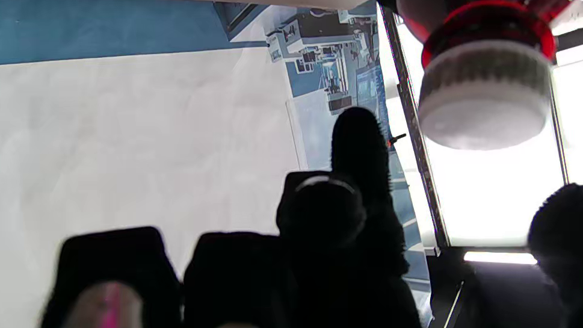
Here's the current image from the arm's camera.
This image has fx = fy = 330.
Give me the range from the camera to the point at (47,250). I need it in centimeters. 43.7 centimeters.
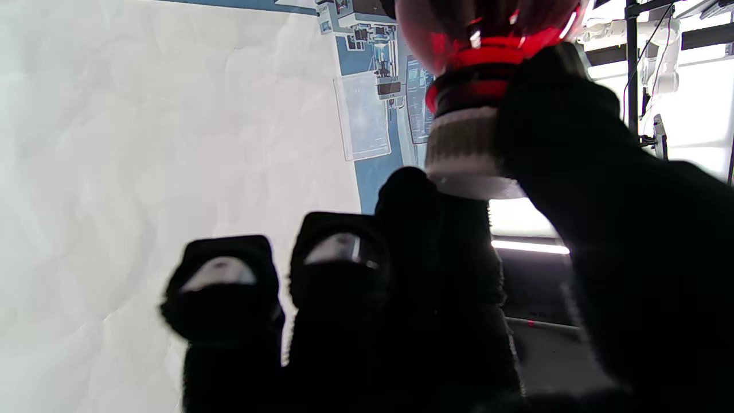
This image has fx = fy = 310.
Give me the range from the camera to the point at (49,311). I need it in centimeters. 38.5 centimeters.
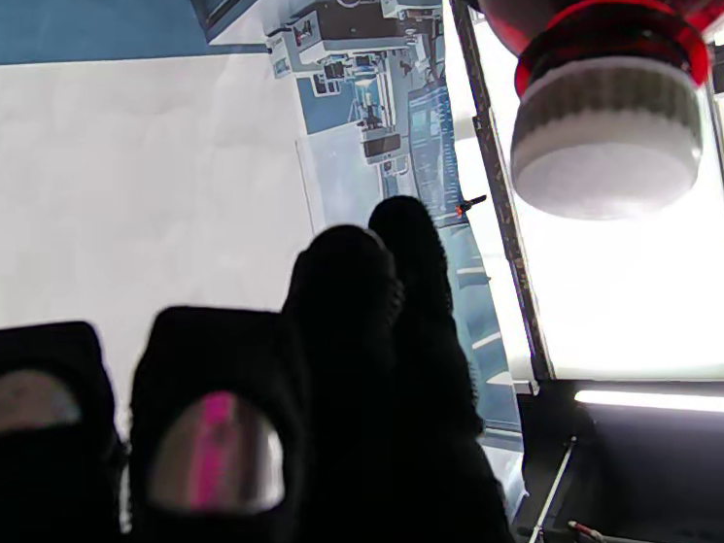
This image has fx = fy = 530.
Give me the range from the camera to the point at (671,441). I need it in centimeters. 294.6 centimeters.
